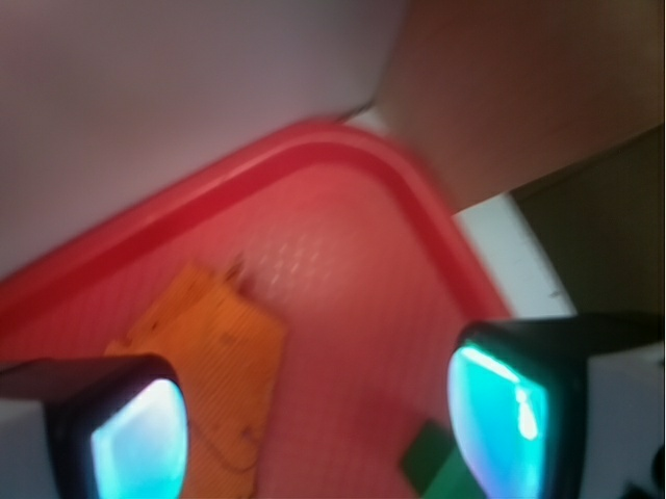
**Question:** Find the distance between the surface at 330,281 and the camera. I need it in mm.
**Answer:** approximately 164 mm

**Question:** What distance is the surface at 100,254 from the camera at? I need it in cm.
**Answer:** approximately 14.9 cm

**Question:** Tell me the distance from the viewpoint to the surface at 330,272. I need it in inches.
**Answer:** approximately 6.5 in

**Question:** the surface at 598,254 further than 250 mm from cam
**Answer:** no

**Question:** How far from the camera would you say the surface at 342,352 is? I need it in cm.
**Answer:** approximately 16.2 cm

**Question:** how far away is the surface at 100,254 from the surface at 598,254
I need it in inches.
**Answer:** approximately 9.7 in

